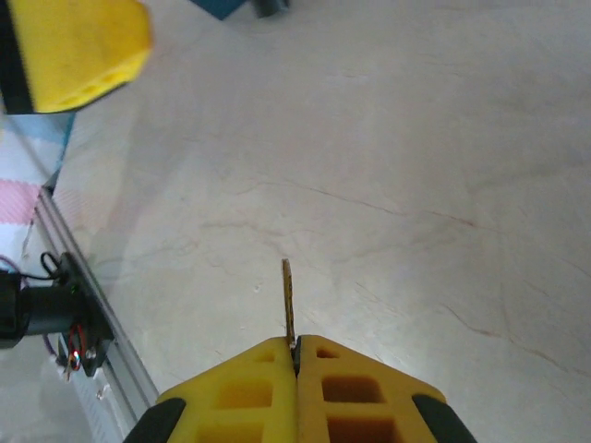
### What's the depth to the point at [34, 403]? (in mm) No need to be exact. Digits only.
579

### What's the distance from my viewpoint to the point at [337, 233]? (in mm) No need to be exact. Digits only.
239

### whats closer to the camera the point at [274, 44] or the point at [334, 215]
point at [334, 215]

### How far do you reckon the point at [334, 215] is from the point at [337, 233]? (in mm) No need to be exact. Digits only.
12

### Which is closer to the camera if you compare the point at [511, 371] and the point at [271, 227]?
point at [511, 371]

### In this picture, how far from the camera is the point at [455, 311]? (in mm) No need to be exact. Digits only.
186

